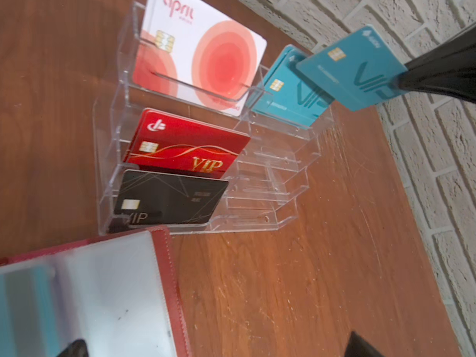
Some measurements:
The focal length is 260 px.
Input: gripper has to go right for the teal card @ (350, 68)?
Output: yes
Input: Vertically, in the tool's frame, how far is it from the tool tip's line to the teal card @ (350, 68)? Answer in cm. Tell me briefly.
Output: Should be 8.5 centimeters up.
Input: How far is the teal card @ (350, 68) in front of your fingers, counting only the direction they point? Answer in cm. Tell me briefly.
Output: About 14.5 centimeters, forward only.
